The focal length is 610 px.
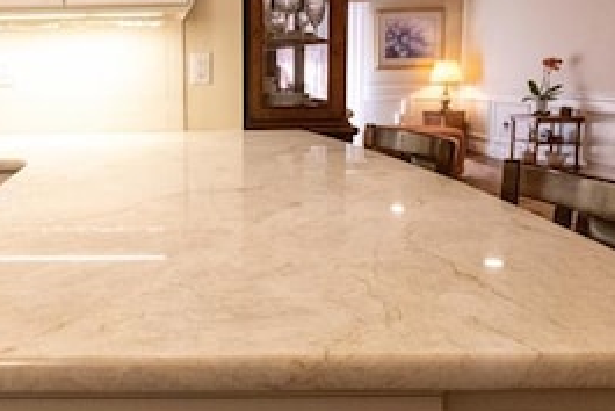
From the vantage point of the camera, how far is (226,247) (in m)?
0.82

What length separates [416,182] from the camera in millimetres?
1314

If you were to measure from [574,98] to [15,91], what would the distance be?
5818 mm

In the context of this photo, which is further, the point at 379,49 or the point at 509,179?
the point at 379,49

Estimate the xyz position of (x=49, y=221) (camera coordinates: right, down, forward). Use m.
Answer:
(-0.39, 0.03, 0.88)

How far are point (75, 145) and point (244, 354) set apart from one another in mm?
1401

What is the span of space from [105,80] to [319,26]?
0.96 m

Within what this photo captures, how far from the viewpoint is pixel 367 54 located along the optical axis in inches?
323

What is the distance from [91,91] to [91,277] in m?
1.57

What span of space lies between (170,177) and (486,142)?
280 inches

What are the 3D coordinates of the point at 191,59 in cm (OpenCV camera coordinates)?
(-43, -54, 215)

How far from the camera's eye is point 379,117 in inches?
332

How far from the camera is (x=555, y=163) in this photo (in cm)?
657

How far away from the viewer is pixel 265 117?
2461 millimetres

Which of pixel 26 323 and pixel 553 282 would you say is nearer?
pixel 26 323

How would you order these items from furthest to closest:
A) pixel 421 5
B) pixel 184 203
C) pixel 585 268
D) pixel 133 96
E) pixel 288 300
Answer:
1. pixel 421 5
2. pixel 133 96
3. pixel 184 203
4. pixel 585 268
5. pixel 288 300

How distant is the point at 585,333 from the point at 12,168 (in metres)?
1.39

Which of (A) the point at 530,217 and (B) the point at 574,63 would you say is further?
(B) the point at 574,63

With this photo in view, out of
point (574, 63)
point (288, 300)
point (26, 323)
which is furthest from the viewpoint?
point (574, 63)

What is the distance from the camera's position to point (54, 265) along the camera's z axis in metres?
0.70

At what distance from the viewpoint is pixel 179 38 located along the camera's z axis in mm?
2122

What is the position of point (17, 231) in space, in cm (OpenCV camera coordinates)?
(-42, 4, 82)

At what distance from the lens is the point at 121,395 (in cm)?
54
